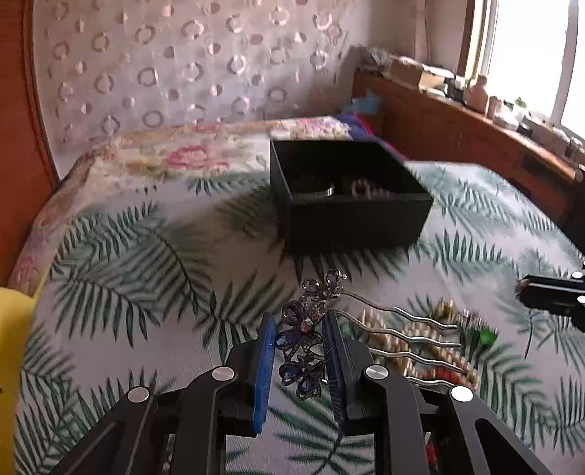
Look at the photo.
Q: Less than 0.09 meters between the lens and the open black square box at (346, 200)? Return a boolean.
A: False
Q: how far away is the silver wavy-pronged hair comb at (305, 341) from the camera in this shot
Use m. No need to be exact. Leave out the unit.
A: 0.12
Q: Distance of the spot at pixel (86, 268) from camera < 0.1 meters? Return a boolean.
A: False
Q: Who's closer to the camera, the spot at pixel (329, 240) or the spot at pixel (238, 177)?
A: spot at pixel (329, 240)
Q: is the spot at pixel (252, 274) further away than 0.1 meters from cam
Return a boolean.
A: True
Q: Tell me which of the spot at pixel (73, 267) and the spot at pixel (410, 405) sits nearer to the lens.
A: spot at pixel (410, 405)
